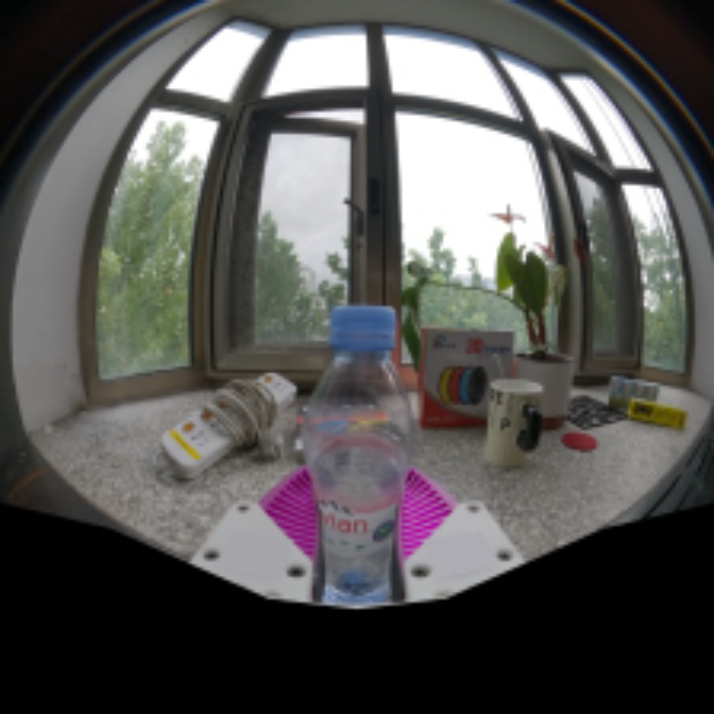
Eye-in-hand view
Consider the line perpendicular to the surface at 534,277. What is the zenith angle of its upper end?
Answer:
61 degrees
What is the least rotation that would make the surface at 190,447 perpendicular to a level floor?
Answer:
58 degrees
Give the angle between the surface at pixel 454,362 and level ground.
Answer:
90 degrees
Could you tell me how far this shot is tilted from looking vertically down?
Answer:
82 degrees
